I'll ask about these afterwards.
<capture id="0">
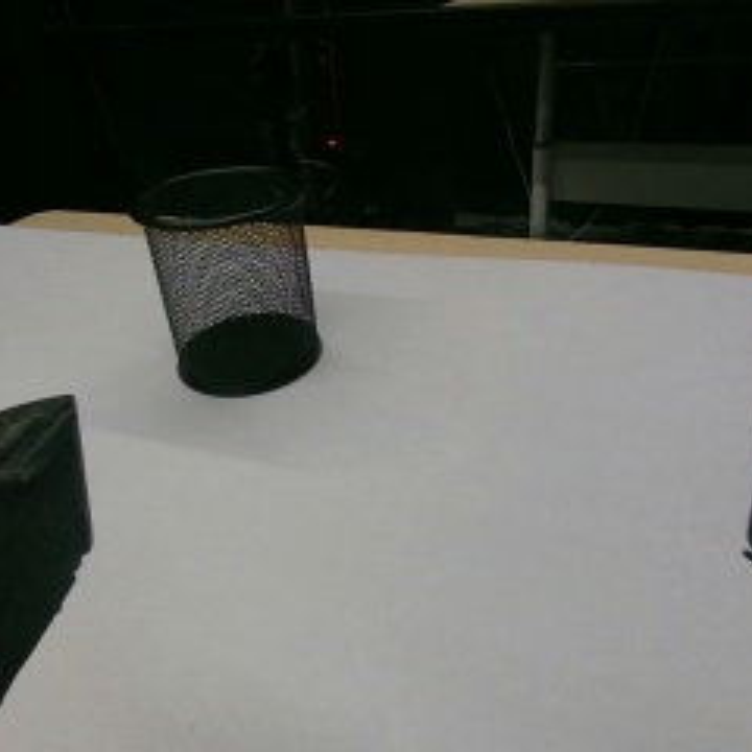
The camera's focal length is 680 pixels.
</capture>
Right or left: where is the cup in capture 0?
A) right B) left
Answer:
B
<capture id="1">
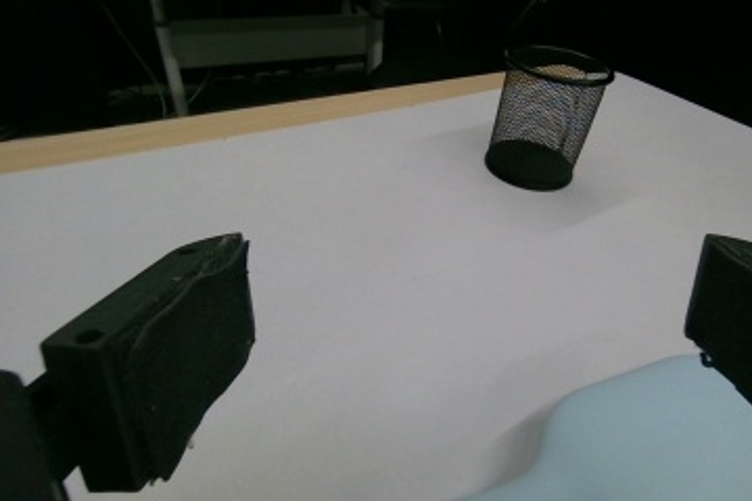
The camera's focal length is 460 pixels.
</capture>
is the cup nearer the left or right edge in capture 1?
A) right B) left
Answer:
A
